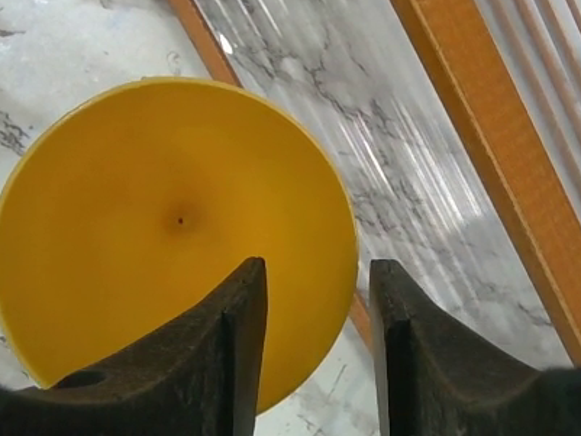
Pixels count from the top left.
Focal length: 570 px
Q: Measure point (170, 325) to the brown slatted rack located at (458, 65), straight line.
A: 9.9 cm
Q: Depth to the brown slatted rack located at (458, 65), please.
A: 14.7 cm
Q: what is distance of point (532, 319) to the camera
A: 33.9 cm
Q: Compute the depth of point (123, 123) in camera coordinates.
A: 13.9 cm
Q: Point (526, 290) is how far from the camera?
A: 33.7 cm
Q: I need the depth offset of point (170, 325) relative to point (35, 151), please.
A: -2.3 cm
